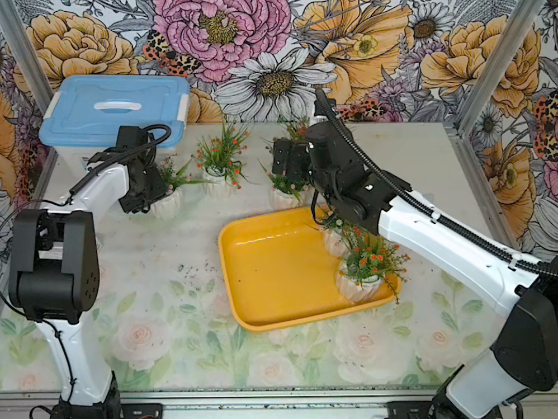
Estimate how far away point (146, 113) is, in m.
1.019
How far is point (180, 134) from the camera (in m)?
0.982
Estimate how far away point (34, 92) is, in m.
1.134
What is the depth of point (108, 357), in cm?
83.3
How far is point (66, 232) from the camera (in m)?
0.522
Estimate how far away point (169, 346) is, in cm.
84.7
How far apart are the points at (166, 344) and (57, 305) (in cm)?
38.8
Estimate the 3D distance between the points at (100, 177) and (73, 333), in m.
0.225
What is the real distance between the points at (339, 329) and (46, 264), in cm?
59.2
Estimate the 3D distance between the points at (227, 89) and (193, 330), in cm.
64.2
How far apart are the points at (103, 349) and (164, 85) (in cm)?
62.6
